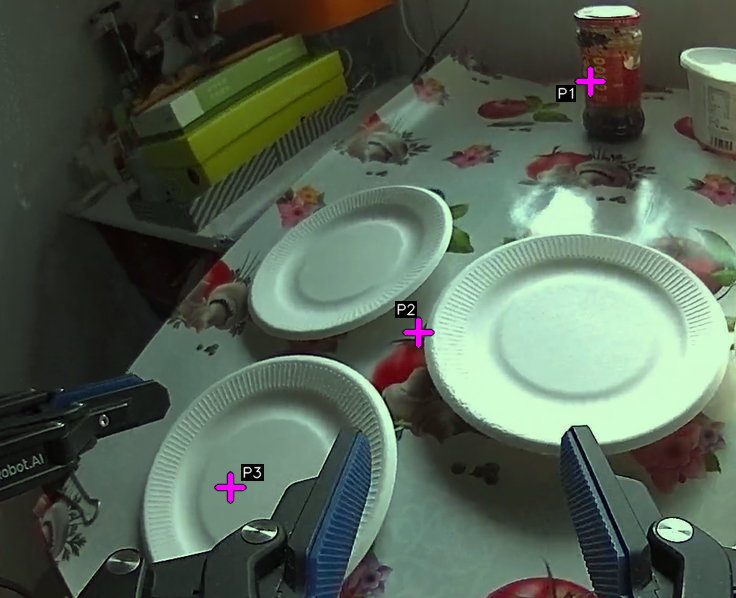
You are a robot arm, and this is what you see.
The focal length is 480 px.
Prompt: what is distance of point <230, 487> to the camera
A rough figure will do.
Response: approx. 0.27 metres

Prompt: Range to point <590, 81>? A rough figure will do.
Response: approx. 0.40 metres

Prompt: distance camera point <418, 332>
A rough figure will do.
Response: approx. 0.31 metres

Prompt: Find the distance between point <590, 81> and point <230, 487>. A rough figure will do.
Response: approx. 0.46 metres

